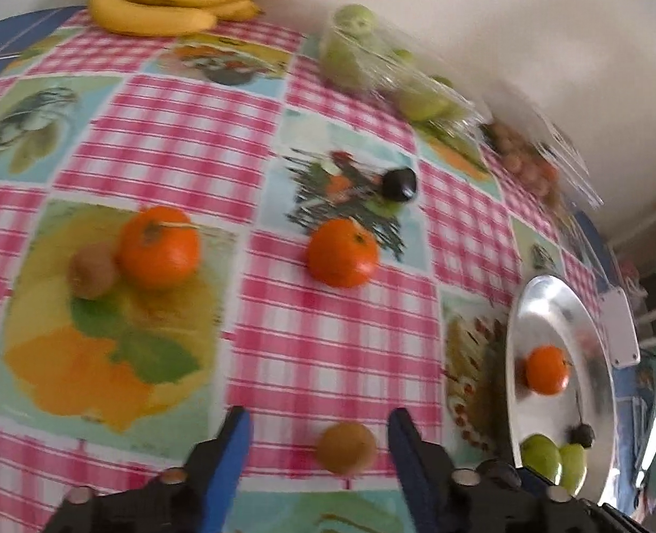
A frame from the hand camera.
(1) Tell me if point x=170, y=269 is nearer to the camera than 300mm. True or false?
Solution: True
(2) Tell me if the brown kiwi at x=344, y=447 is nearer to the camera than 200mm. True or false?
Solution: True
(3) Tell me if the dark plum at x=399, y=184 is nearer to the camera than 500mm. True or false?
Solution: True
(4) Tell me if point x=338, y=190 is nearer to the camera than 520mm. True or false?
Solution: True
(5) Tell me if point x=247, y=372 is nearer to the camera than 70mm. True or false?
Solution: False
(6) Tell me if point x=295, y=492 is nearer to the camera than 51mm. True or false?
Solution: False
